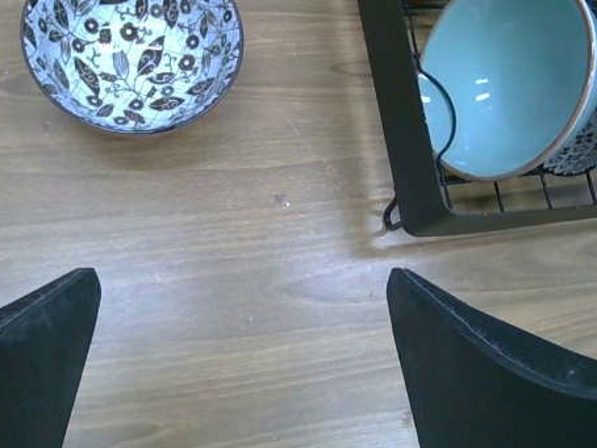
Depth estimate for the surface at (x=434, y=317), please. Measure in mm. Return JSON. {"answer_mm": 114}
For the surface at (x=354, y=50) and the surface at (x=570, y=104), which is farther from the camera? Return JSON. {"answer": "surface at (x=354, y=50)"}
I'm wondering how far the surface at (x=354, y=50) is from the surface at (x=330, y=71). Measure in mm. Return JSON. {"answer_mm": 26}
How big is the depth gap between the surface at (x=330, y=71) and the surface at (x=33, y=172) (mm)? Return JSON. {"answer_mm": 62}
